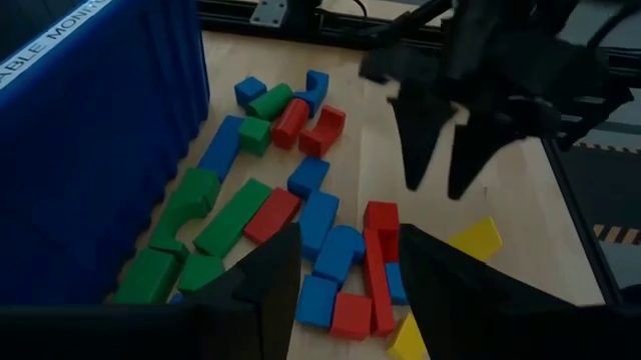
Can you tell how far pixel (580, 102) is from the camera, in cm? Approximately 55.6 cm.
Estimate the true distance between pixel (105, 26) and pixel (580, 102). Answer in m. About 0.684 m apart.
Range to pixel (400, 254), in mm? Around 104 mm.
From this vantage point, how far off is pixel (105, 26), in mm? Around 179 mm.
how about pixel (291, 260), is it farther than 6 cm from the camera Yes.
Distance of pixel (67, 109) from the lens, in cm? 17.8 cm from the camera.
